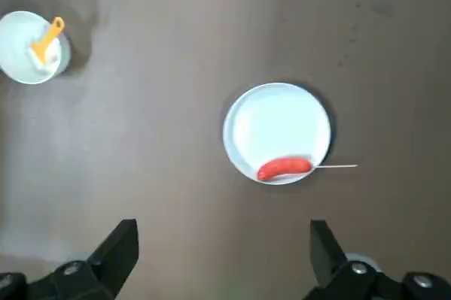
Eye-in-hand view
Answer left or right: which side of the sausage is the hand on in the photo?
left
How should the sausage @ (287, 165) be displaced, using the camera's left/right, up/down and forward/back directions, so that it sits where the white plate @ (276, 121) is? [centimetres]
1.7 cm to the left, 7.6 cm up, 1.0 cm forward
